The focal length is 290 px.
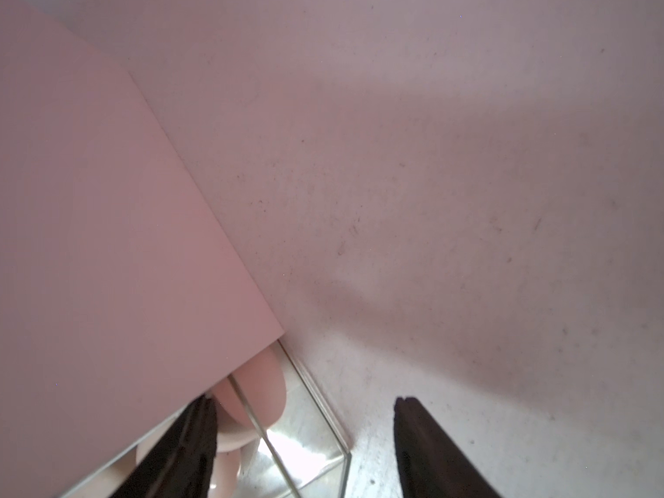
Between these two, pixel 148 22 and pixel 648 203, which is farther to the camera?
pixel 148 22

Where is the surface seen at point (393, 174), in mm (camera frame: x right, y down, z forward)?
(26, -30, 129)

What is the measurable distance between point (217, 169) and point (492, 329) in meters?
0.142

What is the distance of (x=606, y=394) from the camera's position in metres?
0.112

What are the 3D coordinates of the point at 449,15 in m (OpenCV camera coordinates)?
(0.049, -0.091, 0.127)

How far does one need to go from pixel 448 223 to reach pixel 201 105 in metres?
0.134

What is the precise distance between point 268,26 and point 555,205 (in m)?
0.148

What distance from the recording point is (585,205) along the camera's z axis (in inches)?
4.53

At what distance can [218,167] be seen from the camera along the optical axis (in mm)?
148

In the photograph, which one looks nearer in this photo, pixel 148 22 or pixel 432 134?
pixel 432 134

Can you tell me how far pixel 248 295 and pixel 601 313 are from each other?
138 millimetres

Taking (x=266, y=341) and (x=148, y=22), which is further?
(x=148, y=22)

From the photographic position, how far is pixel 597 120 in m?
0.115

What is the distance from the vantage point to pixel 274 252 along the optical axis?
14.0 cm

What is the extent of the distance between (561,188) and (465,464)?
0.100 m

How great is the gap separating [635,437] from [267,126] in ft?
0.605

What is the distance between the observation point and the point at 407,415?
0.286ft

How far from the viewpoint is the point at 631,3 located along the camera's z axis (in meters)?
0.114

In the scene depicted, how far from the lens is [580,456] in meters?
0.114

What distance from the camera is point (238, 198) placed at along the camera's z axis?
0.475 feet

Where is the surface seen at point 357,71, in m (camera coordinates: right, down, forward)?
(0.011, -0.075, 0.134)
